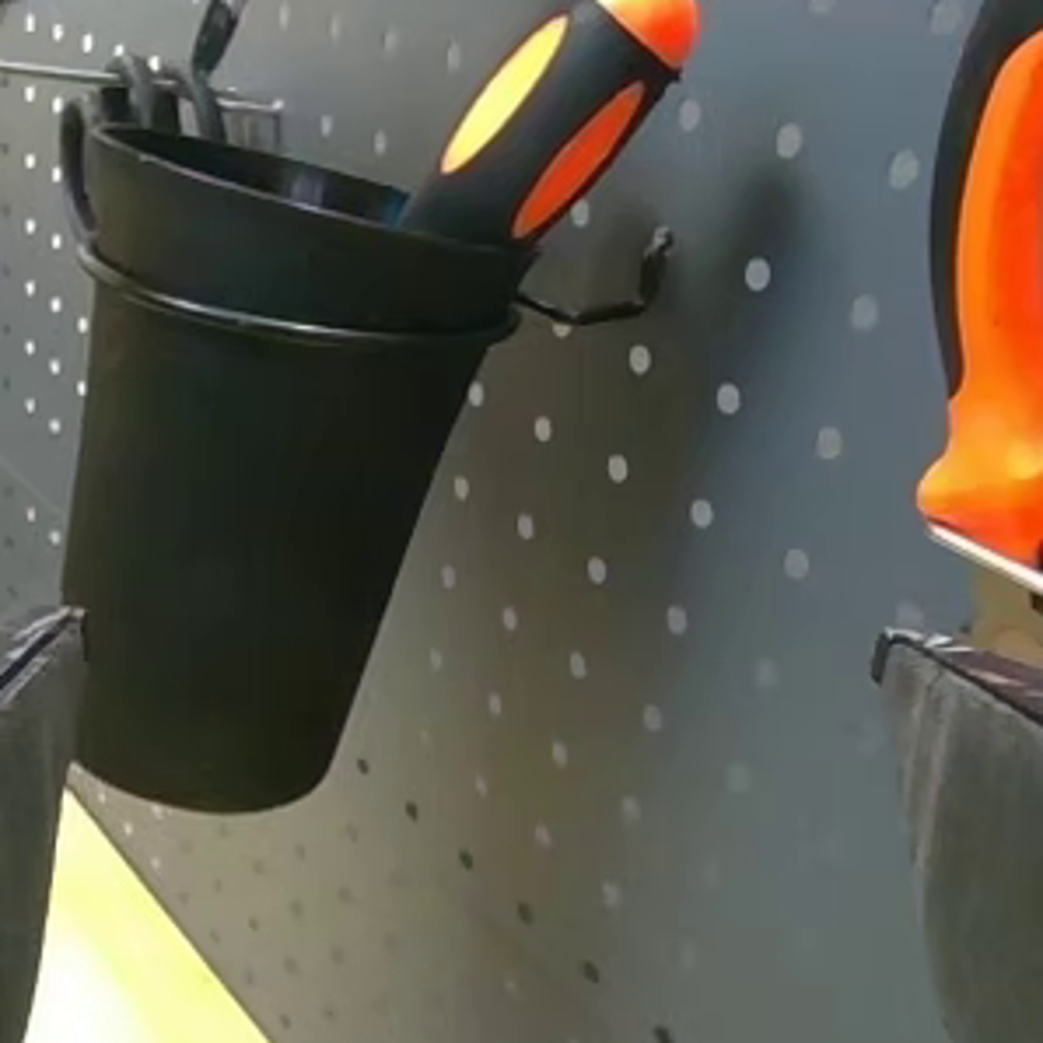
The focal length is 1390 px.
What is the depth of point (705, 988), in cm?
30.1
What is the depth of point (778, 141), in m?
0.249
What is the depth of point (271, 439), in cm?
23.7
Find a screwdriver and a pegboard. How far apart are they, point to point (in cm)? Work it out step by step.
Screwdriver: at (582, 82), depth ≈ 22.0 cm
Pegboard: at (582, 922), depth ≈ 33.0 cm
Offset across the image ≈ 16.2 cm
Depth offset = 33.0 − 22.0 = 11.0 cm
Straight-line distance = √(offset across the image² + depth offset²) = √(16.2² + 11.0²) = 19.6 cm
